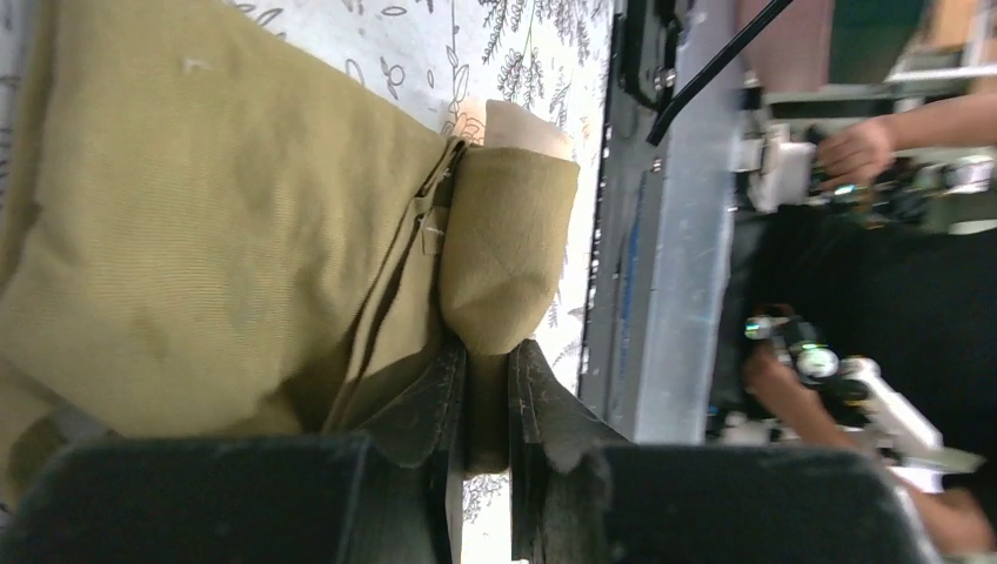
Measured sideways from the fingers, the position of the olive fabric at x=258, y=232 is 4.0 cm left.
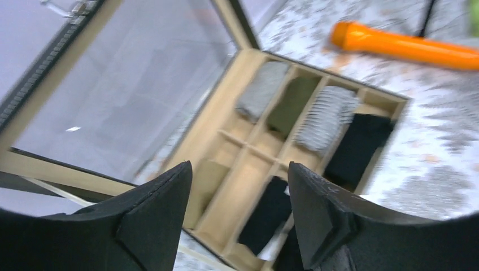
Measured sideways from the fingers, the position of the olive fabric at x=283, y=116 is 7.0 cm right.
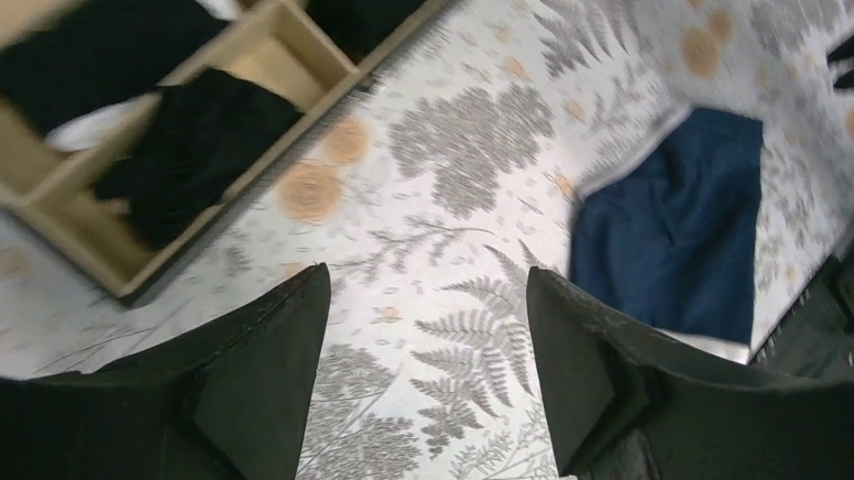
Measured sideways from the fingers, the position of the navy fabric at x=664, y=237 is 18.4 cm right.
